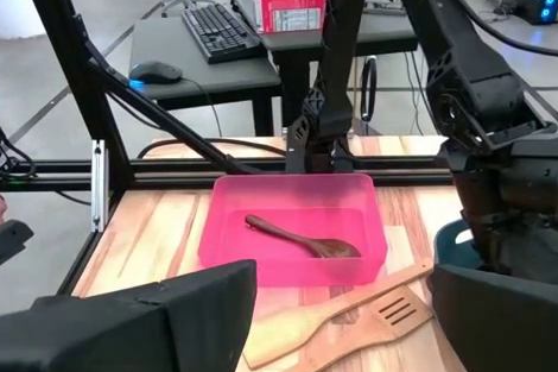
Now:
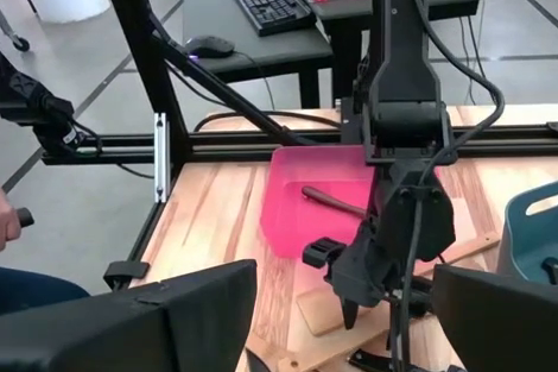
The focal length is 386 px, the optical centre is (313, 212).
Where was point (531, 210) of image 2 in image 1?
[460, 239]
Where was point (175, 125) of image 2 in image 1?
[114, 152]
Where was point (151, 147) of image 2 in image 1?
[89, 175]
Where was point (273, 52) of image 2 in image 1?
[222, 80]
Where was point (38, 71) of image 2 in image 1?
out of view
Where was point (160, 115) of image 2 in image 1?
[99, 142]
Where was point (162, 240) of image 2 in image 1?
[96, 272]
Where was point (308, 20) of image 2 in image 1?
[257, 50]
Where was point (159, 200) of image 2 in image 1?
[96, 229]
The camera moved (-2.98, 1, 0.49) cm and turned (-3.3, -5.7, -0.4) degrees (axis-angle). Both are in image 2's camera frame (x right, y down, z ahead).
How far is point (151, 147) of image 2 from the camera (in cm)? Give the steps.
Match in image 1: (89, 175)
Lens distortion: small
Without the rotation = (89, 175) rotated by (3.3, 5.7, 0.4) degrees = (137, 153)
Disparity in x = 137 − 151 = -14 px
Pixels from centre = 137 − 313 = -176 px
Depth = (focal length × move right − pixels from centre × move ahead) ÷ disparity = (386 × (-2.98) − (-176) × 0.49) ÷ (-14) = (-1150.28 − (-86.24)) ÷ (-14) = -1064.04 ÷ (-14) = 76.0 cm
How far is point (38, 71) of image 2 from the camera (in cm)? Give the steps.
Match in image 1: out of view, so can't triangulate
Estimated depth ≈ 313.3 cm
